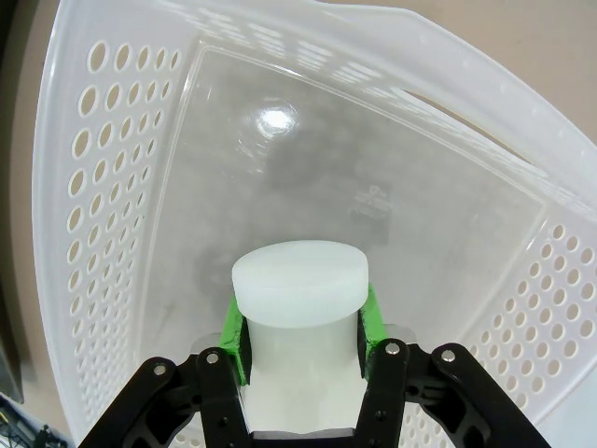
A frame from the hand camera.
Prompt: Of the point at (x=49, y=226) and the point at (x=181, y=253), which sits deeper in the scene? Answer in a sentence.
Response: Between the point at (x=49, y=226) and the point at (x=181, y=253), the more distant from the lens is the point at (x=181, y=253).

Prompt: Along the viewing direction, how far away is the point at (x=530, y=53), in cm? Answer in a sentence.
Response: The depth of the point at (x=530, y=53) is 11.0 centimeters.

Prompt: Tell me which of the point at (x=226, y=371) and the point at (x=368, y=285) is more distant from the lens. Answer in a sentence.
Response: Between the point at (x=368, y=285) and the point at (x=226, y=371), the one that lies farther from the camera is the point at (x=368, y=285).

